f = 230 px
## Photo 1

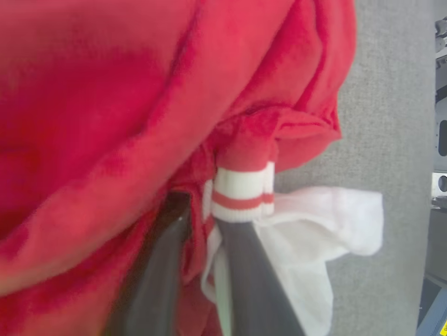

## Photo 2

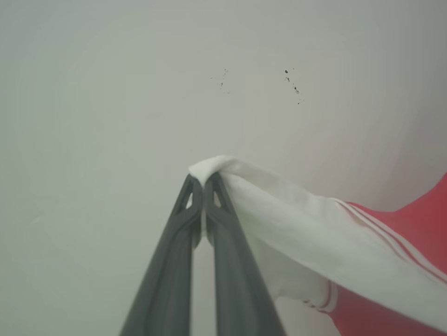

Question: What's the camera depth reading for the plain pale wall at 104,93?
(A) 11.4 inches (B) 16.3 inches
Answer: (A) 11.4 inches

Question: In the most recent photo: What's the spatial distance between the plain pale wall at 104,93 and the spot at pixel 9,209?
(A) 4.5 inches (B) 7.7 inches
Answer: (B) 7.7 inches

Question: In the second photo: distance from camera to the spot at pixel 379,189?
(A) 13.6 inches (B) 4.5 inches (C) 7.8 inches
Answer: (A) 13.6 inches

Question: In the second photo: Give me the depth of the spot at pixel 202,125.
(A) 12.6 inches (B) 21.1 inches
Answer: (A) 12.6 inches

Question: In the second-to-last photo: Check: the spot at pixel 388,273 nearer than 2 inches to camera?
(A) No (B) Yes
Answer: (A) No

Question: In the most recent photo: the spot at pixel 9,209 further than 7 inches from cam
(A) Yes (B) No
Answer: (A) Yes

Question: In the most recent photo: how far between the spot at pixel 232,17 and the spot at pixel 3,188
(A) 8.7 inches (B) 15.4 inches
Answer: (B) 15.4 inches

